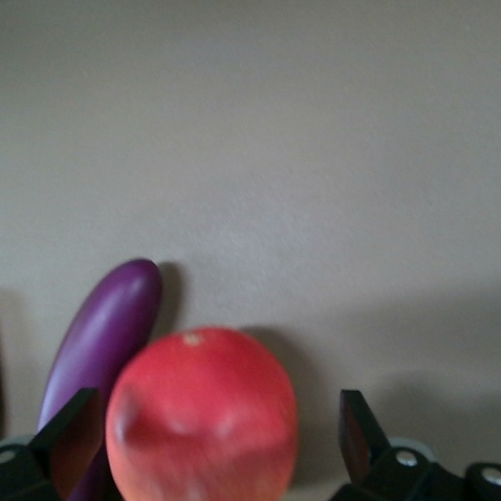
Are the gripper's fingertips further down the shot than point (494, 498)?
no
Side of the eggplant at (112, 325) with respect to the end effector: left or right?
left
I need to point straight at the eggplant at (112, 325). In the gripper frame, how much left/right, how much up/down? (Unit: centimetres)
left 5.5 and up 2.1
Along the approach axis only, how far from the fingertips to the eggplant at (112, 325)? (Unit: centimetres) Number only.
3.2
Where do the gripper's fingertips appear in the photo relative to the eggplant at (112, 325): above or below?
below
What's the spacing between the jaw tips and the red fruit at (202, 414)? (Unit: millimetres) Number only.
24
